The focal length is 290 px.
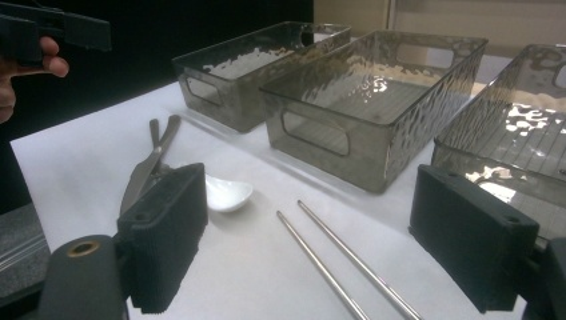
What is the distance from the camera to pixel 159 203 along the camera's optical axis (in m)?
0.070

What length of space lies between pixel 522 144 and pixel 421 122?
0.127 m

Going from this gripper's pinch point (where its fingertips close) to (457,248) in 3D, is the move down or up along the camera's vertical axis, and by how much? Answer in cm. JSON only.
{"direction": "down", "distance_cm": 1.8}

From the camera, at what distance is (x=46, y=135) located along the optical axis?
445 millimetres

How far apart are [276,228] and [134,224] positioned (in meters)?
0.200

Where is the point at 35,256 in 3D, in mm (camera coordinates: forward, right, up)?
(1014, -870, -341)

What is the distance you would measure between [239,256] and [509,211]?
0.199m

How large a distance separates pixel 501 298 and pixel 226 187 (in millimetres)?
249

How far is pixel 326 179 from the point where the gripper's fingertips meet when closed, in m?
0.190

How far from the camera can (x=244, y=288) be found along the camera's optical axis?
21.1cm

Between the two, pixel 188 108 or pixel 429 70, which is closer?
pixel 429 70

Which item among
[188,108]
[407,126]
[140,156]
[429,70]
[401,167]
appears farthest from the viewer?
[188,108]

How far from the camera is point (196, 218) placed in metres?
0.085

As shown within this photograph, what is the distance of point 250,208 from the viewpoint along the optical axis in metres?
0.277

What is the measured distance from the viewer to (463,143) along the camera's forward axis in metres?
0.267

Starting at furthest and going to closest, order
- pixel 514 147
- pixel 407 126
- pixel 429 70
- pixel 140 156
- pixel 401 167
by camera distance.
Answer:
1. pixel 429 70
2. pixel 140 156
3. pixel 514 147
4. pixel 401 167
5. pixel 407 126

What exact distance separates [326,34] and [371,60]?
0.353ft

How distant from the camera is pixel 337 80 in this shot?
416mm

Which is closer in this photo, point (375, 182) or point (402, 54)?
point (375, 182)

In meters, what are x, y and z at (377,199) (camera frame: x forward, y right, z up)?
(0.269, 0.088, -0.036)

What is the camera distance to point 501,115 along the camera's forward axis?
1.142ft

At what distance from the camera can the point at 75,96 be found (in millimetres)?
674

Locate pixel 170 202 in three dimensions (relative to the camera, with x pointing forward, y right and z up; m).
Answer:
(0.070, -0.027, -0.010)

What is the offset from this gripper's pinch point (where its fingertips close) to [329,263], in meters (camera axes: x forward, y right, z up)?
(0.108, 0.027, -0.072)

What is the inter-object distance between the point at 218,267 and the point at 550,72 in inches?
16.40

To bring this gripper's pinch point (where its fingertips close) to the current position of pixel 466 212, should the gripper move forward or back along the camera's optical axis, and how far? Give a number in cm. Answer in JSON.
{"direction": "back", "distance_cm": 3.8}
